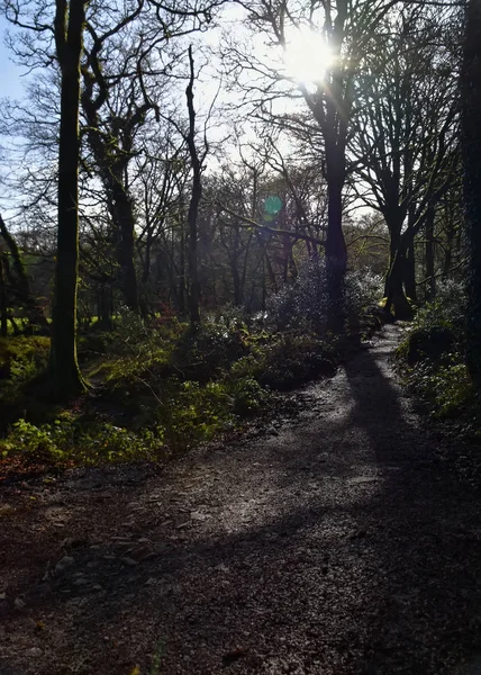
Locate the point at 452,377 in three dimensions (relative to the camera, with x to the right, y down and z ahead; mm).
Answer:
(3144, 592, 8180)

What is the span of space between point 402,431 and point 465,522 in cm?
308

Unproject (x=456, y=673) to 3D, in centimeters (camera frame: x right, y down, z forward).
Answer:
(99, 154, 252)

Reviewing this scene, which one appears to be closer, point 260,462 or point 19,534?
point 19,534

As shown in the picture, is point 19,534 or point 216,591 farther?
point 19,534

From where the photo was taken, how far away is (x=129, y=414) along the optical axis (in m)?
10.3

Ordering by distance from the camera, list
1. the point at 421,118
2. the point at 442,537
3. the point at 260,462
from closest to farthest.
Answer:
1. the point at 442,537
2. the point at 260,462
3. the point at 421,118

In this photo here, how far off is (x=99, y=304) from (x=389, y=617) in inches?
1480

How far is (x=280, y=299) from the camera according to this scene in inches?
741

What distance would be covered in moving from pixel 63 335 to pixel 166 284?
35824 mm

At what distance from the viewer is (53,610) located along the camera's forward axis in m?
3.43

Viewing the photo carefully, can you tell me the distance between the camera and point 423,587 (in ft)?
10.7

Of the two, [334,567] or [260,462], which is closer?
[334,567]

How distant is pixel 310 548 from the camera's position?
13.0 feet

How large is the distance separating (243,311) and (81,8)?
494 inches

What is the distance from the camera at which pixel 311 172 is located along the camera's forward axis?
26.5m

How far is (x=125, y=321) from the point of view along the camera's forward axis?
18.5m

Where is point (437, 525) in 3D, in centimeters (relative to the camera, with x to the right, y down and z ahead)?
(147, 141, 412)

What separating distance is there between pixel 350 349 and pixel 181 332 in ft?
17.9

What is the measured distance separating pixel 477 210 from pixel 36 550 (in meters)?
6.88

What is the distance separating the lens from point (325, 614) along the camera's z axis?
121 inches

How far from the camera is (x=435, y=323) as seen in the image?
11.2m

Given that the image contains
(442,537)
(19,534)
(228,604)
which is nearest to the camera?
(228,604)
